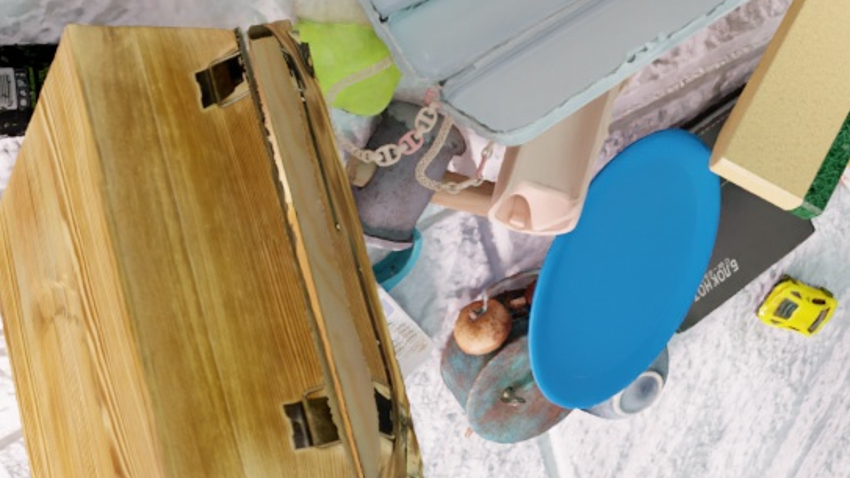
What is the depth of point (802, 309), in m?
1.328
